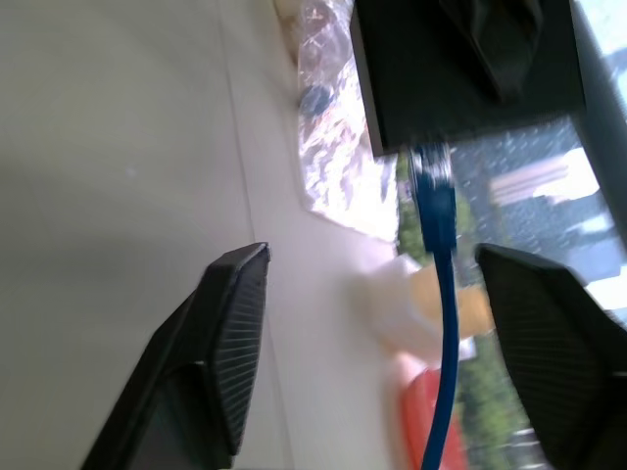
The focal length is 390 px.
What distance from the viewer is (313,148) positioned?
0.420 m

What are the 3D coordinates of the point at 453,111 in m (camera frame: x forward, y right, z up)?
(0.107, 0.040, 0.034)

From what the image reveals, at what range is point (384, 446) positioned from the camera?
343 millimetres

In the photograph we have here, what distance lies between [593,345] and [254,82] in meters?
0.360

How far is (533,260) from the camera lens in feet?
0.266

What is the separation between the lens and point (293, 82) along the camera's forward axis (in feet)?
1.416

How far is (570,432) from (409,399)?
13.52 inches

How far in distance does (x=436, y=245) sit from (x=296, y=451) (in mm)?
184

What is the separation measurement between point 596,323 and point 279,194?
290 mm

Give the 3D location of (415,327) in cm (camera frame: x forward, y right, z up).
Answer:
(40.0, 11.1, -9.7)

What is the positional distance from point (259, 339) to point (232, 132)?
250mm

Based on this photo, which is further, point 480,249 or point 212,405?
point 480,249

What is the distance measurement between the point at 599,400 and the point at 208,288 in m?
0.069

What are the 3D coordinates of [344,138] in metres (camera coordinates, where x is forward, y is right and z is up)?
(0.470, 0.043, 0.117)

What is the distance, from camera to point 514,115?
105 millimetres

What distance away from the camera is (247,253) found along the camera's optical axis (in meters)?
0.092

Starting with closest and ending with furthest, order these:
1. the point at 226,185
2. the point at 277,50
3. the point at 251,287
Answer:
1. the point at 251,287
2. the point at 226,185
3. the point at 277,50

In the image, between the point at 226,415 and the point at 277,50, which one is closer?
the point at 226,415

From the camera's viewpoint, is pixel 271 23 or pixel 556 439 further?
pixel 271 23

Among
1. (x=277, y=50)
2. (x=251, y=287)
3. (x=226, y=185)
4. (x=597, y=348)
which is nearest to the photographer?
(x=597, y=348)

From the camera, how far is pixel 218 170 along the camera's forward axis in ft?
0.892

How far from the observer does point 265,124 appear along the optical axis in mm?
360

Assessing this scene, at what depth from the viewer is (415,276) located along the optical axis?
41.1 centimetres
